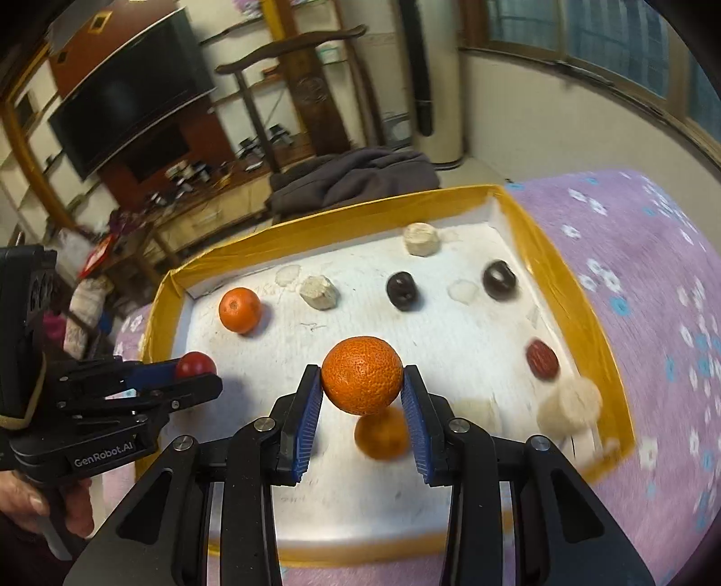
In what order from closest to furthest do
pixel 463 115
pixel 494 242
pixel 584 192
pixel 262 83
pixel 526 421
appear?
pixel 526 421
pixel 494 242
pixel 584 192
pixel 262 83
pixel 463 115

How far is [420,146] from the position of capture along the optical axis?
1581 millimetres

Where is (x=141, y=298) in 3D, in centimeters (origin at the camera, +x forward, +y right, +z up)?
(140.9, -141.6, 1.4)

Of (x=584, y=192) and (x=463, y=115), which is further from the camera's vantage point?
(x=463, y=115)

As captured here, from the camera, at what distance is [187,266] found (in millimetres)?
210

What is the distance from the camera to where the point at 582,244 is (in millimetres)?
207

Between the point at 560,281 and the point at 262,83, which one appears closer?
the point at 560,281

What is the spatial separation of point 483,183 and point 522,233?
1600 mm

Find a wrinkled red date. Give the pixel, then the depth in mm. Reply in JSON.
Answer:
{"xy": [543, 359], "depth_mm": 143}

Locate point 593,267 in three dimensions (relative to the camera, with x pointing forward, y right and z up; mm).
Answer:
(190, 222, 32)

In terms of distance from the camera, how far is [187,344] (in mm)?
213

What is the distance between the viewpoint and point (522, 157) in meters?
1.214

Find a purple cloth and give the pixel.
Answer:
(631, 252)

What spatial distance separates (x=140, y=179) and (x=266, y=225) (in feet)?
3.553

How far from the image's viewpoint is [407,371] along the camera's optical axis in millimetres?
107

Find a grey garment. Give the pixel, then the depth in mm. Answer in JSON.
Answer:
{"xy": [356, 177], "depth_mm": 664}

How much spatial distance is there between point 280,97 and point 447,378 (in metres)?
1.940

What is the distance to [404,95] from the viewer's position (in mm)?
1422

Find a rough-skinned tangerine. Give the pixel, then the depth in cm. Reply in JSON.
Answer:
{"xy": [363, 374], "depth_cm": 10.3}

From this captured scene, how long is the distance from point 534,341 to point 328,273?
0.541ft

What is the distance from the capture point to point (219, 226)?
147.3cm
